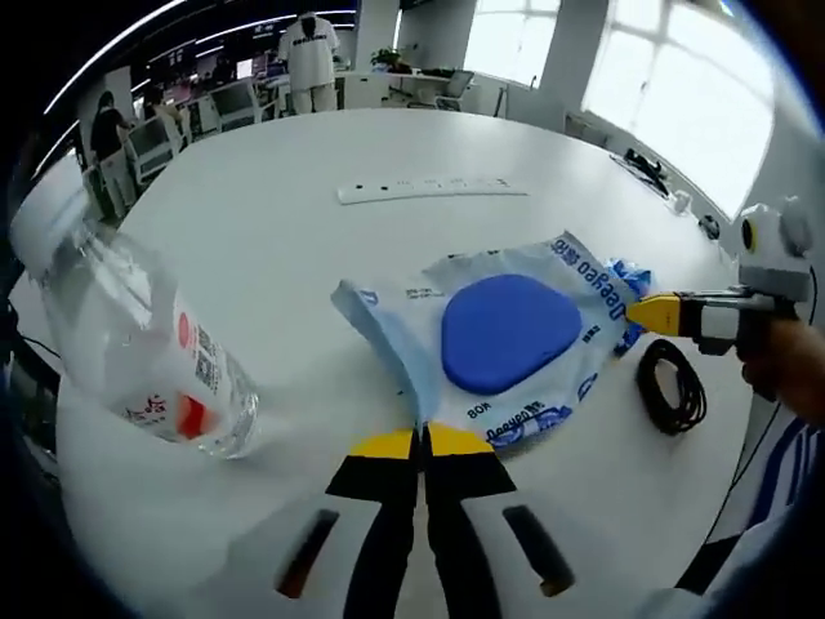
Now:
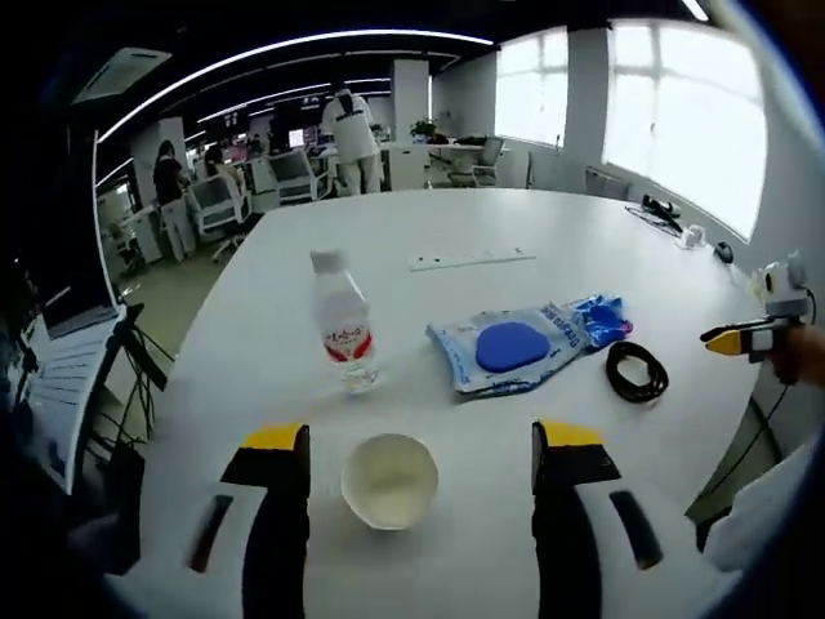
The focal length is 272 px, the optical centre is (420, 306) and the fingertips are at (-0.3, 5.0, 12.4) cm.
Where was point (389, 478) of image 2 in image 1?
out of view
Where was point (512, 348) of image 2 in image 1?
[510, 335]
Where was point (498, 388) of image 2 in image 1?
[500, 439]
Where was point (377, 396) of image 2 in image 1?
[267, 460]
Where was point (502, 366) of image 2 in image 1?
[493, 380]
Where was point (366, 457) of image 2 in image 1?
out of view
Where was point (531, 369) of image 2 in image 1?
[557, 377]
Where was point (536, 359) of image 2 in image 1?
[558, 352]
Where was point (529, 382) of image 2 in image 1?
[558, 408]
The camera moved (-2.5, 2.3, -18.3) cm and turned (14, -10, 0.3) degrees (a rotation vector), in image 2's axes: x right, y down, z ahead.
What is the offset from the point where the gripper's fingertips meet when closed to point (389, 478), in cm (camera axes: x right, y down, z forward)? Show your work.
In image 1: out of view, so can't triangulate
Depth: about 18.3 cm
Right of the camera: about -2.5 cm
Down from the camera: about 13.6 cm
Offset = (right, down, depth) - fingertips = (-2.5, 13.6, 18.3) - (-0.3, 5.0, 12.4) = (-2.2, 8.6, 5.9) cm
Would closing now pinch that exact spot? no
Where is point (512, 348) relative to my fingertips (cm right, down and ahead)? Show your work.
In image 1: (510, 335)
Lens distortion: small
Without the rotation = (510, 335) rotated by (-14, 10, -0.3) degrees = (575, 410)
Shift in x = 575 - 512 = 63 px
Pixels from centre = 575 - 420 = 155 px
Depth = (focal length * move right - pixels from centre * move ahead) / shift = (272 * (-2.5) - 155 * (-18.3)) / 63 = (-680 - (-2836.5)) / 63 = 2156.5 / 63 = 34.2 cm
Right of the camera: about 12.1 cm
Down from the camera: about 5.6 cm
Offset = (right, down, depth) - fingertips = (12.1, 5.6, 34.2) - (-0.3, 5.0, 12.4) = (12.4, 0.6, 21.8) cm
Would closing now pinch that exact spot? no
